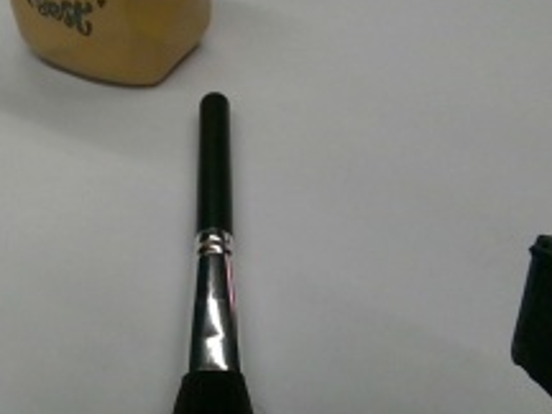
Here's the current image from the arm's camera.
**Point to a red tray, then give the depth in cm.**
I'd need a view that shows the red tray, and this one doesn't.

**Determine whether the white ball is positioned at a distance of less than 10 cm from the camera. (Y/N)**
I'd need a view that shows the white ball, and this one doesn't.

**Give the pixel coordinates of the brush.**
column 210, row 295

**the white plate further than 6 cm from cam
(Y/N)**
This image doesn't seem to have a white plate in it.

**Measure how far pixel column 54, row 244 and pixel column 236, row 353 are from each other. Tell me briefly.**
Roughly 7.1 cm.

